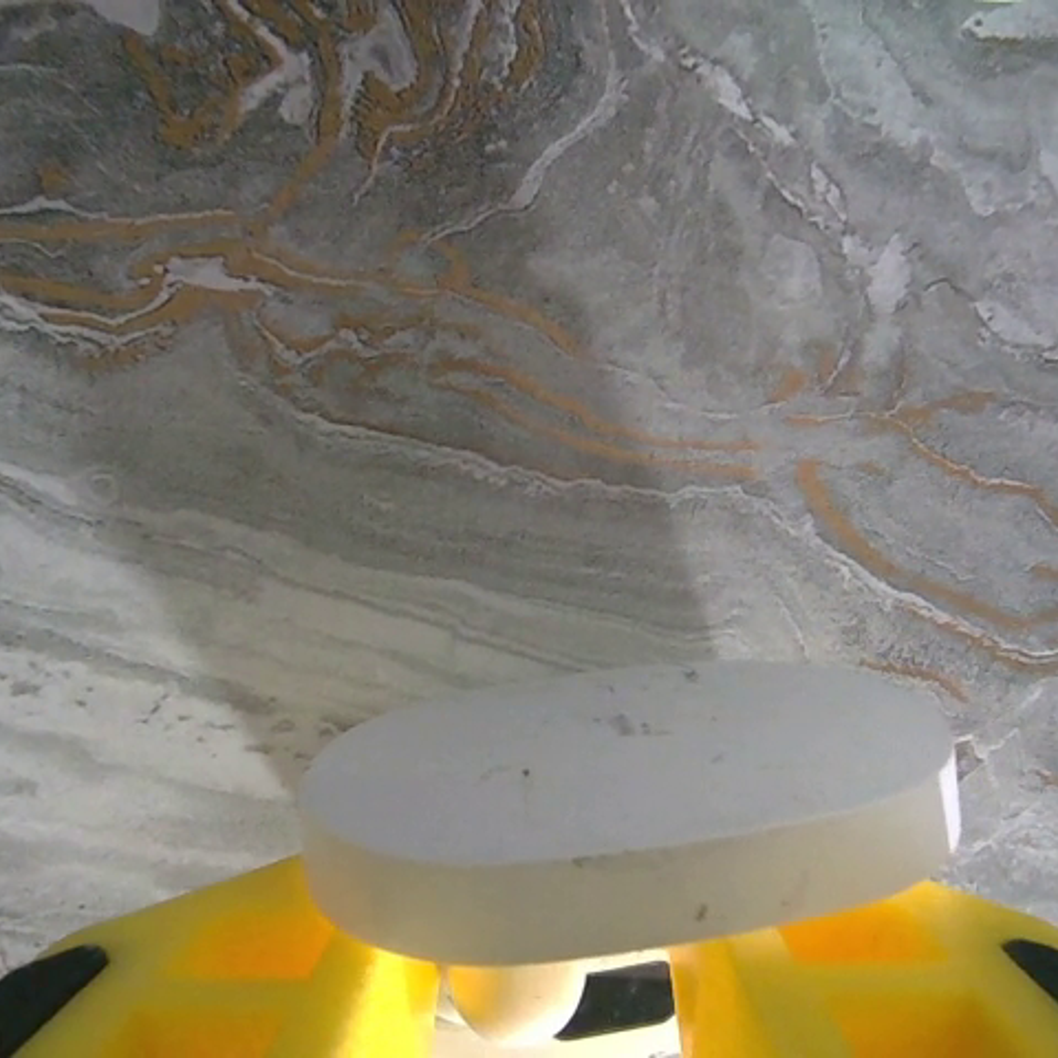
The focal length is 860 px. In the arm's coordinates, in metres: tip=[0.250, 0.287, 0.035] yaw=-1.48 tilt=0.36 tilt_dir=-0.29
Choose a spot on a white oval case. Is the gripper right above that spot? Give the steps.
White oval case: at (631, 805)
Where the gripper would land: (531, 780)
Offset right in the image ≈ 0.003 m
Offset up in the image ≈ 0.017 m (measured parallel to the ground, though from here the point appears below the landing spot)
Image right, in the arm's axes = (cos(yaw), sin(yaw)) = (cos(-1.48), sin(-1.48)) = (0.091, -0.996)
Image up, in the arm's axes = (-sin(yaw), cos(yaw)) = (0.996, 0.091)
Move = offset right × image right + offset up × image up = 0.003 × (0.091, -0.996) + 0.017 × (0.996, 0.091) = (0.017, -0.001) m
New position = tip + move = (0.250, 0.287) + (0.017, -0.001) = (0.267, 0.286) m
Length of the move = √(0.017² + (-0.001)²) = 0.017 m
Lined up (within 0.02 m)? 0.017 < 0.02, so yes
